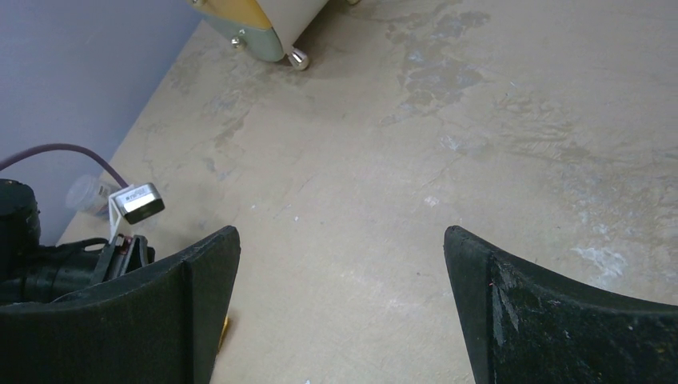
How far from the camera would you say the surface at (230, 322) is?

roughly 373 mm

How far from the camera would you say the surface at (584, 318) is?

roughly 62 mm

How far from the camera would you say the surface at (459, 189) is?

roughly 317 mm

